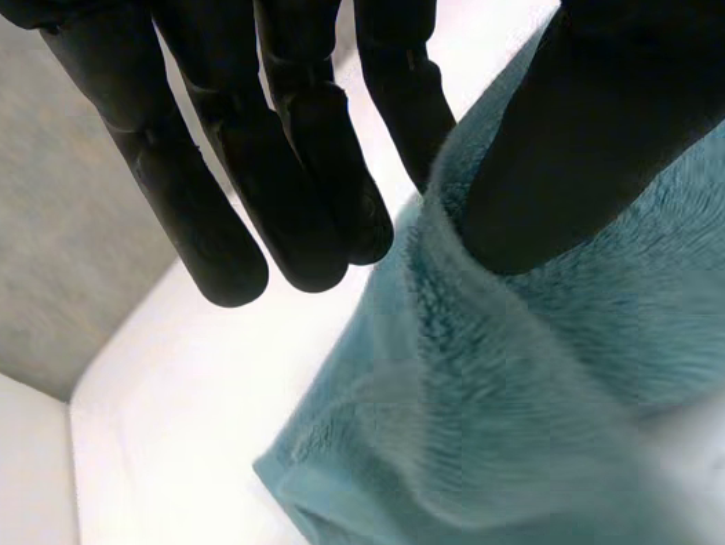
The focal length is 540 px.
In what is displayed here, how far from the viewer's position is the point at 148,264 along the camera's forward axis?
0.651 metres

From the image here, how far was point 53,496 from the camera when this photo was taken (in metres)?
0.459

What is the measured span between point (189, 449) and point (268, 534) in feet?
0.431

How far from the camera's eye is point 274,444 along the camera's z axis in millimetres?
332

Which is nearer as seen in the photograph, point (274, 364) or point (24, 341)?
point (274, 364)

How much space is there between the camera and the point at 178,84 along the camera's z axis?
0.612 metres

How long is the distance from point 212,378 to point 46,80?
1.178 ft

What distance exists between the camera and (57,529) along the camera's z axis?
424 millimetres

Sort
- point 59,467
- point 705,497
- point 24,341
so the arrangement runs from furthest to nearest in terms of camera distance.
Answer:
point 24,341 > point 59,467 > point 705,497

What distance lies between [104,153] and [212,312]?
23.1 cm

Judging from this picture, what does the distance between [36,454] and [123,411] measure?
3.36 inches

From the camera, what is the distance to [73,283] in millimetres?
618

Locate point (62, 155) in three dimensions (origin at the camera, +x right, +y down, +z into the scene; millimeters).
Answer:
(-315, -123, 579)

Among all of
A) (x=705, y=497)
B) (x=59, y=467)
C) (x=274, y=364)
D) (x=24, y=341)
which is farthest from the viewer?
(x=24, y=341)

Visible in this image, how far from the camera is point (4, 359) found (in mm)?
606

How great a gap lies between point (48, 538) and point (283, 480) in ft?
0.795

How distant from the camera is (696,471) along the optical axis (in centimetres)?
17.9

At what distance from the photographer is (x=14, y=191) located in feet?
1.860

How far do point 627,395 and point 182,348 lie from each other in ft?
1.357

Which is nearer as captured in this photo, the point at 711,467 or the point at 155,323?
the point at 711,467

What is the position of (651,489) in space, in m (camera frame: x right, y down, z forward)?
(0.100, 0.075, 0.180)

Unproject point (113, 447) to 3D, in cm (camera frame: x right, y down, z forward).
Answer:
(-22.4, 15.8, 48.3)

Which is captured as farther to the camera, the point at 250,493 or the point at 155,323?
the point at 155,323
